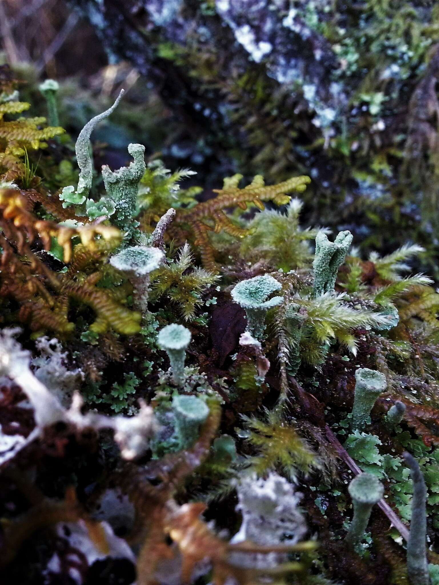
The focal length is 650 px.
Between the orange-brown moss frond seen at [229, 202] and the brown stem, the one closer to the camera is the brown stem.
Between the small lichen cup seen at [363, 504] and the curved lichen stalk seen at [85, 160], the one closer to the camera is the small lichen cup.
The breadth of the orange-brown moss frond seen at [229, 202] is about 1 cm.
